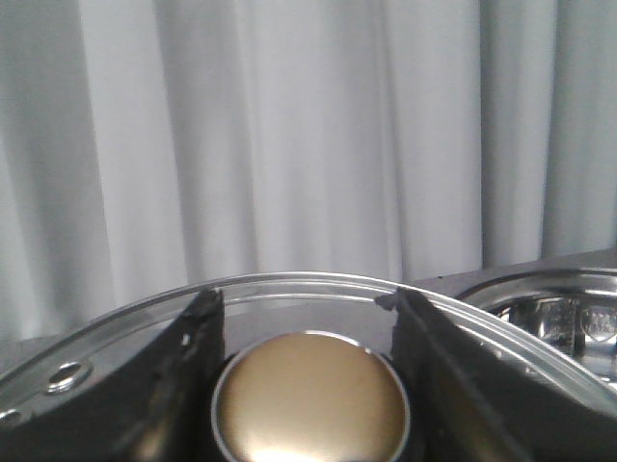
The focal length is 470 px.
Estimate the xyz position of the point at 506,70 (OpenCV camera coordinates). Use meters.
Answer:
(0.259, -0.185, 0.627)

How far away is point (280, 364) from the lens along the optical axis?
0.105m

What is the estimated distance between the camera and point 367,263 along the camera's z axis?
2.141 ft

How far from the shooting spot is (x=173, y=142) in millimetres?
562

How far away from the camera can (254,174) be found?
0.604 m

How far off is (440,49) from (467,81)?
0.052 m

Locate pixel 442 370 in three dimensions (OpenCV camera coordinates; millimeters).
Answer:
(24, 29, 88)

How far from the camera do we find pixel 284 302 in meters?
0.233

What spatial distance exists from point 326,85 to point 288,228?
189 millimetres

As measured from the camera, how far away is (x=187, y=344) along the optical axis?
0.086 meters

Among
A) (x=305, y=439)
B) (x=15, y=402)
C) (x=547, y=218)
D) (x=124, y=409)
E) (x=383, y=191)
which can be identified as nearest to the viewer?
(x=124, y=409)

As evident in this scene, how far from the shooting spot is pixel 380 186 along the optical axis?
62.2 cm

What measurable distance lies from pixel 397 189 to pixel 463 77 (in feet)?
0.529

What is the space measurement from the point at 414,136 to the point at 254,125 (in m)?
0.208

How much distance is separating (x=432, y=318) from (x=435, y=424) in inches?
0.79

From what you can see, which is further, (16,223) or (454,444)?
(16,223)

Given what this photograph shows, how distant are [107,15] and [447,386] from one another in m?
0.545

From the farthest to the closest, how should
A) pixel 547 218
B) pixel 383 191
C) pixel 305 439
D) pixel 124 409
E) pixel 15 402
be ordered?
1. pixel 547 218
2. pixel 383 191
3. pixel 15 402
4. pixel 305 439
5. pixel 124 409

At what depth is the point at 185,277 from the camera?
62.1 cm

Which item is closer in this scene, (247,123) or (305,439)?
(305,439)

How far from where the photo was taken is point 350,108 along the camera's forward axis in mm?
584

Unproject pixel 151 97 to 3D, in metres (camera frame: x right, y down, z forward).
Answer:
(-0.178, -0.130, 0.541)
